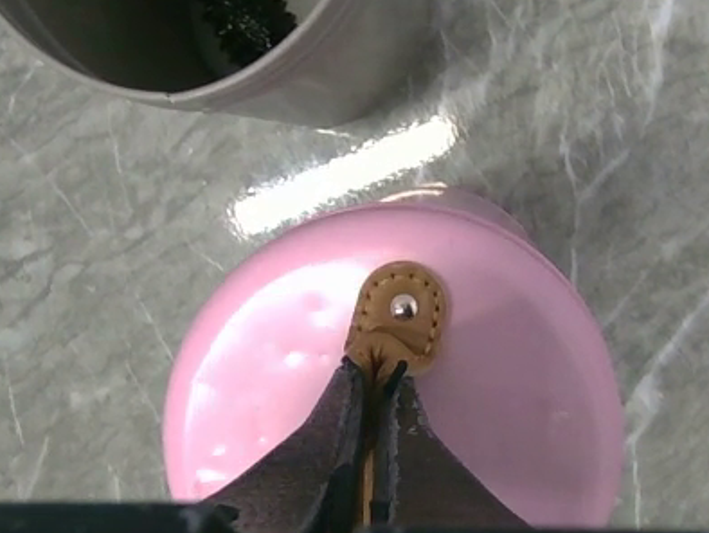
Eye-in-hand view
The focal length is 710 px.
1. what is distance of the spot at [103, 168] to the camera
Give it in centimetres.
33.8
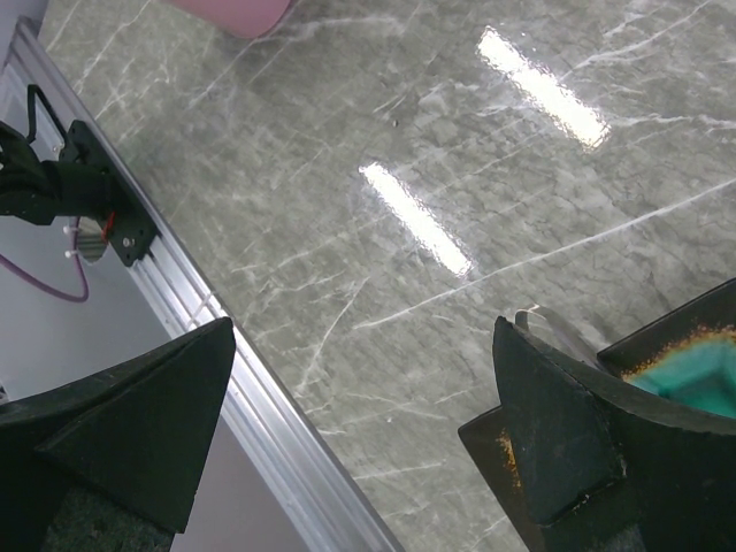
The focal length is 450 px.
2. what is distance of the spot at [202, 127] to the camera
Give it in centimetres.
46.5
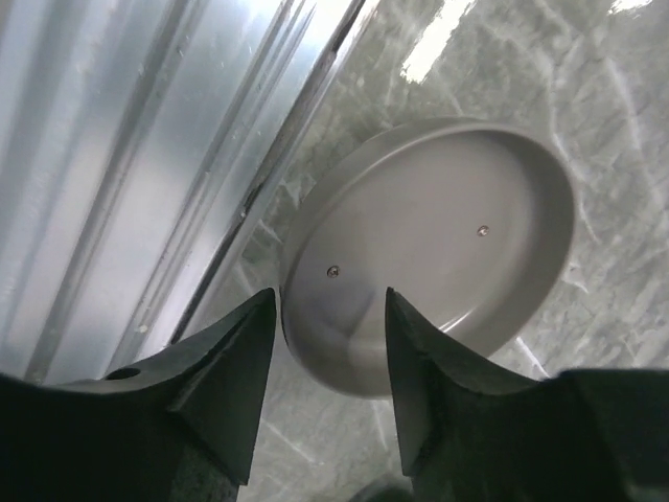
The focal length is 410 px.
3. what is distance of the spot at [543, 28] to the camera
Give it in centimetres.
14.3
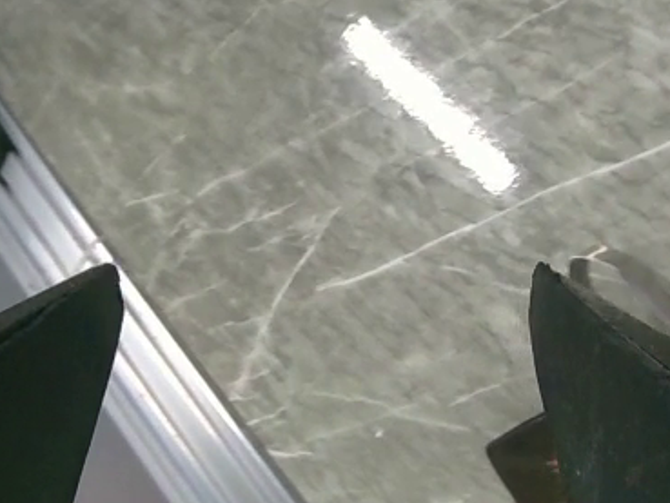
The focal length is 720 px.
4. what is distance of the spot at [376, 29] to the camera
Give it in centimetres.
35.0
